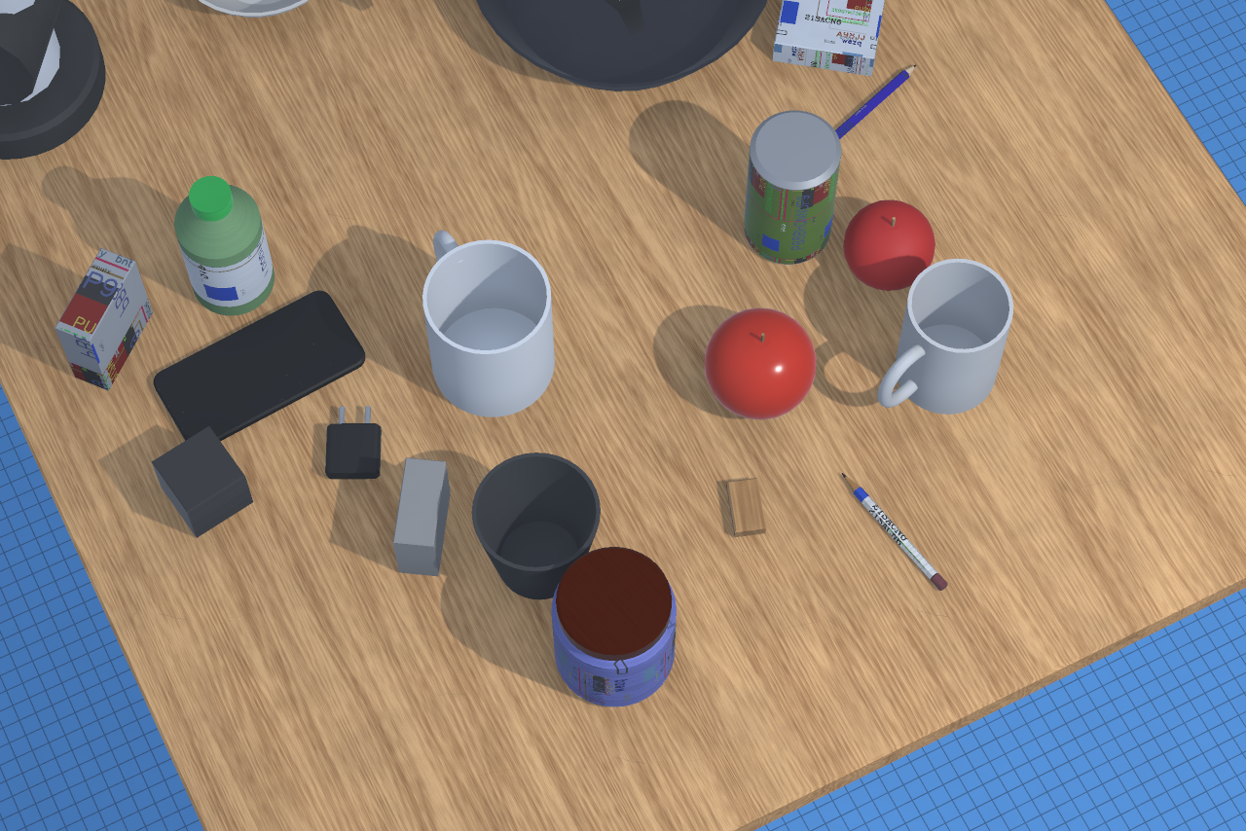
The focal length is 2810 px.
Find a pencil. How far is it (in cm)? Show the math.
Position in the image: (897, 534)
Opposite edges: (842, 474), (944, 588)
Span in the image = sqrt((944 - 842)^2 + (588 - 474)^2) = 153 px
Actual span ≈ 11.2 cm
Distance = focal length * actual span / span in the image = 2810 * 11.2 / 153 = 205.7 cm
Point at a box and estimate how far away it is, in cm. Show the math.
Position in the image: (104, 319)
Opposite edges: (74, 372), (136, 262)
Span in the image = sqrt((136 - 74)^2 + (372 - 262)^2) = 126 px
Actual span ≈ 9.7 cm
Distance = focal length * actual span / span in the image = 2810 * 9.7 / 126 = 216.3 cm
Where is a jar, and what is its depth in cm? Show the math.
Position in the image: (614, 627)
Opposite edges: (553, 627), (675, 627)
Span in the image = 675 - 553 = 122 px
Actual span ≈ 8.2 cm
Distance = focal length * actual span / span in the image = 2810 * 8.2 / 122 = 188.9 cm
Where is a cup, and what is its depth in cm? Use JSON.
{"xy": [535, 521], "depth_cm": 202.1}
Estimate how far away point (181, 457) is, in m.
1.995
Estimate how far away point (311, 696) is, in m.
1.970
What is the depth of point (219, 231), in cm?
200.4
